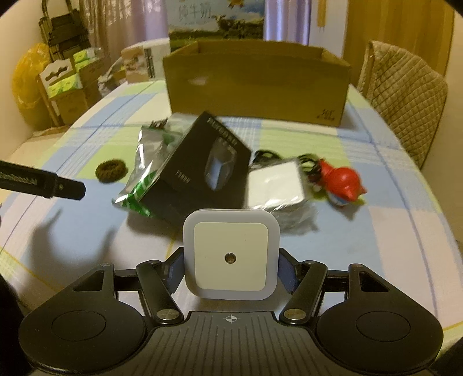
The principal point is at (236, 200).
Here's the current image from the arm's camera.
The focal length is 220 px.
**Give three numbers, x, y, z, in centimeters: the position of the white square night-light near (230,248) relative to the camera, with axes x right, y down, z forward.**
(-0.1, 2.6, 11.5)

